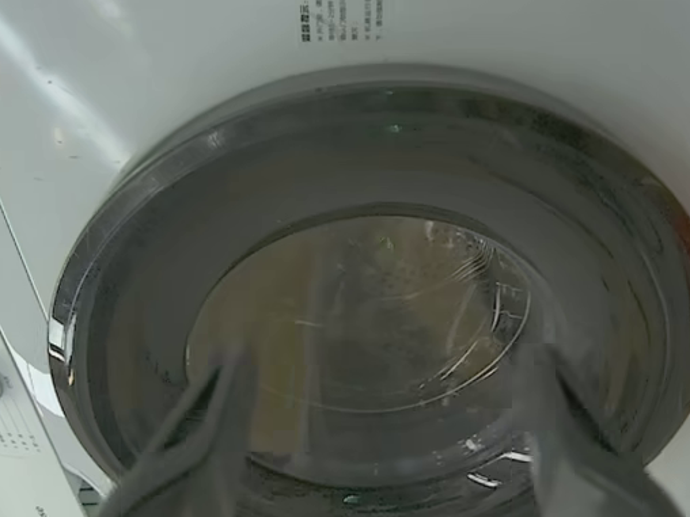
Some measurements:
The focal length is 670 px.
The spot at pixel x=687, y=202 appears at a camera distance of 458 mm.
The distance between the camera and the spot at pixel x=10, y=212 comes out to 459 mm.
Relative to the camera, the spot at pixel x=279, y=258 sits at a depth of 487 mm.
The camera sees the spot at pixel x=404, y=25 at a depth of 392 mm.
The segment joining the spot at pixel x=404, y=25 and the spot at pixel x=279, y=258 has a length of 181 mm.
